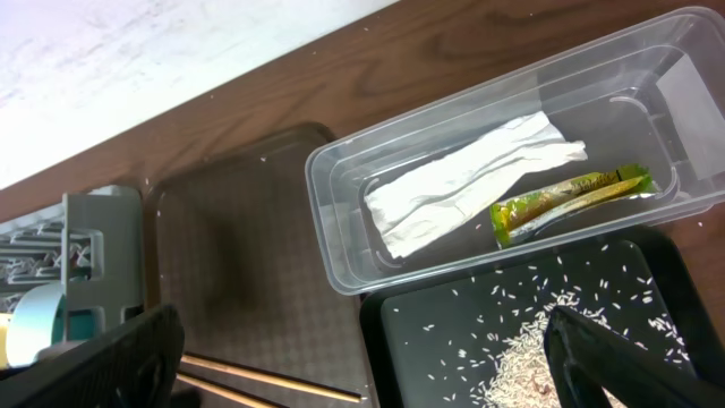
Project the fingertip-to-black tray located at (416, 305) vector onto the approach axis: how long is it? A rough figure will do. 228 millimetres from the fingertips.
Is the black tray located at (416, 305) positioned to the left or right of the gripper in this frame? Looks like right.
